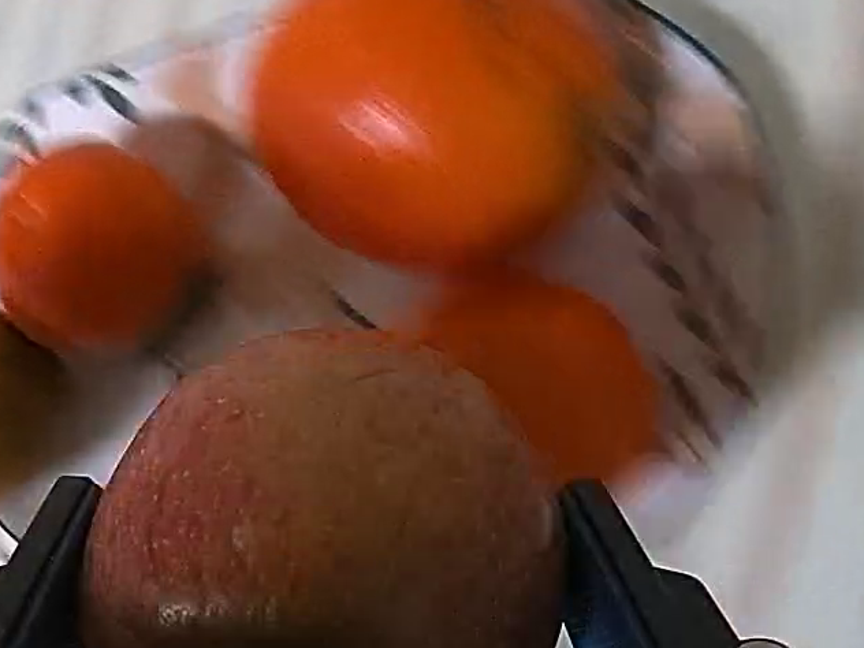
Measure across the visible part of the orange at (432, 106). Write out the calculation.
Actual size ≈ 6.8 cm
Opposite edges: (257, 62), (597, 148)
Apparent size = √((597 − 257)² + (148 − 62)²) = 351 px
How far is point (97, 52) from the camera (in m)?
0.29
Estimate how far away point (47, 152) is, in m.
0.21
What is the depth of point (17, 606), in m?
0.08
